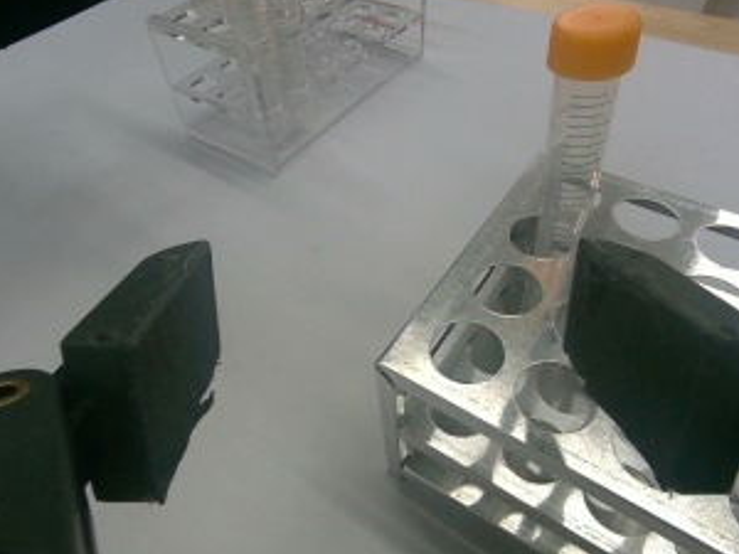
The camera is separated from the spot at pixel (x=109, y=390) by 0.068 m.
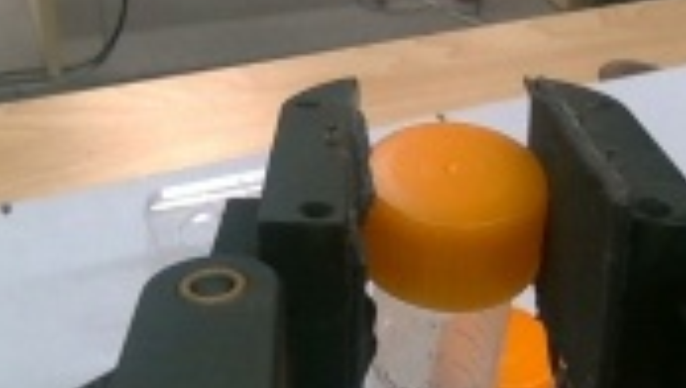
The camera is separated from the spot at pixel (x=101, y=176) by 0.392 m.
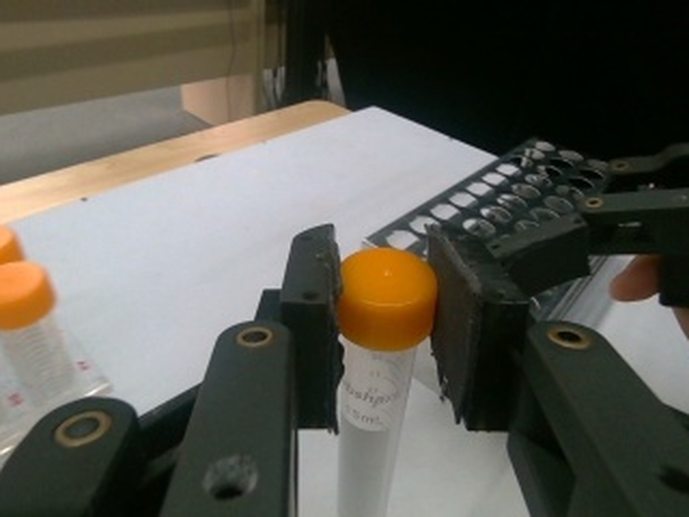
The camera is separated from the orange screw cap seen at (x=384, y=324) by 0.096 m.
